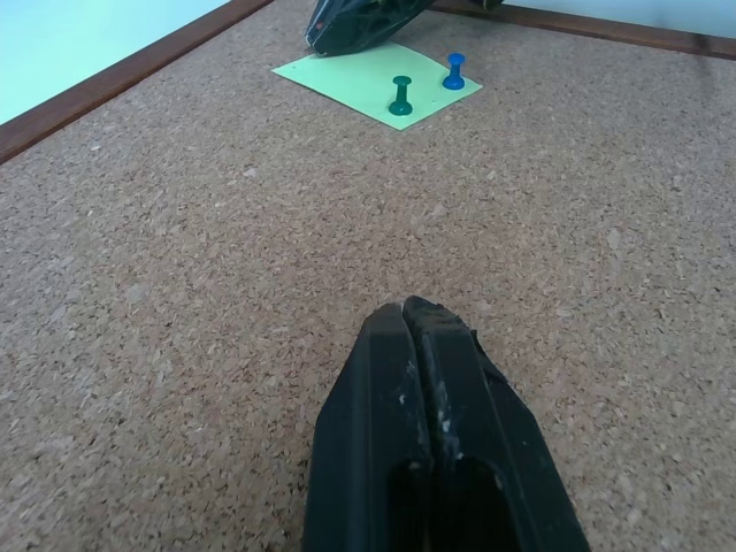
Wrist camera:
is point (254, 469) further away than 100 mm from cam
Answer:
no
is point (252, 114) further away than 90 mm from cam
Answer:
yes
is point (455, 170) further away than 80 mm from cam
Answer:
yes
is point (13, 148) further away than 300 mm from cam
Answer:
no
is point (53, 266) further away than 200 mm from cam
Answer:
no
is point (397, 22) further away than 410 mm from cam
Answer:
no
